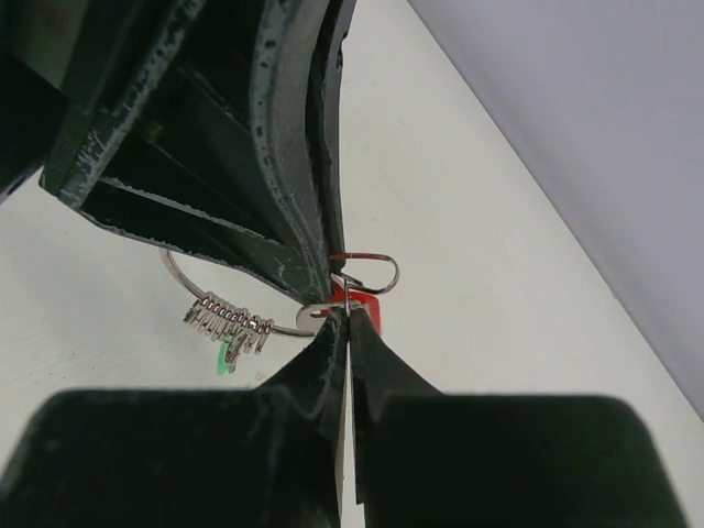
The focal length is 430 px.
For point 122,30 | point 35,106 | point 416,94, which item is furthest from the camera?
point 416,94

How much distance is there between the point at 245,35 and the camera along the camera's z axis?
2.98 inches

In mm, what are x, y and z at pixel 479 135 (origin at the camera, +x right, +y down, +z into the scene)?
(183, -192, 624)

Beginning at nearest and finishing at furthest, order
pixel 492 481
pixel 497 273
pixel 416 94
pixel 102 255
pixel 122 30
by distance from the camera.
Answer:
pixel 492 481
pixel 122 30
pixel 102 255
pixel 497 273
pixel 416 94

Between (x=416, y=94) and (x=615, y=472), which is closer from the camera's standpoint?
(x=615, y=472)

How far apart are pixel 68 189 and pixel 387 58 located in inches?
23.13

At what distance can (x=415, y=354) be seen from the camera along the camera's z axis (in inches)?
16.85

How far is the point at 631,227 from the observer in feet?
1.924

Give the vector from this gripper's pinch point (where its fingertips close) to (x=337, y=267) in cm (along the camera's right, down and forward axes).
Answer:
(-0.4, -1.7, -0.1)

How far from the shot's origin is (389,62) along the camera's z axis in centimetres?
60.7

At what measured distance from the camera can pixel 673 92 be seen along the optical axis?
503 mm

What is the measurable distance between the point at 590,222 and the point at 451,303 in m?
0.304

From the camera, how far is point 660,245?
0.567 meters

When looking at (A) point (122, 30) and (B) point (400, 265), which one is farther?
(B) point (400, 265)

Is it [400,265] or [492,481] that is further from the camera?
[400,265]

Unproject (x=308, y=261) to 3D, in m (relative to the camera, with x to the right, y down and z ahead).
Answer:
(-0.014, -0.002, 0.131)

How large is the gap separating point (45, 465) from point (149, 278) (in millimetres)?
351

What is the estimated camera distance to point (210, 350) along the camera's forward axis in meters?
0.348

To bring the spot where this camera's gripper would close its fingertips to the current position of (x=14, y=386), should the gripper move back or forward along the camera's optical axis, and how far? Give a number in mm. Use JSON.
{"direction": "forward", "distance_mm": 137}

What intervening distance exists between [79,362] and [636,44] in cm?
67.2

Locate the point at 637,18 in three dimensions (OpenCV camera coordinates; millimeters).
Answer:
(338, -297, 506)

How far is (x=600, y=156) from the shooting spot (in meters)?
0.588

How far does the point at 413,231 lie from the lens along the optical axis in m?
0.493

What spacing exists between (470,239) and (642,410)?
309 millimetres

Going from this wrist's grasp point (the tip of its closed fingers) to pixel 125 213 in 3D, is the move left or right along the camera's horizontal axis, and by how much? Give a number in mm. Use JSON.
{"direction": "left", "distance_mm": 61}

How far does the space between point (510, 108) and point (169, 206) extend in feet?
2.147

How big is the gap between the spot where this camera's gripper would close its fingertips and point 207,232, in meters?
0.055
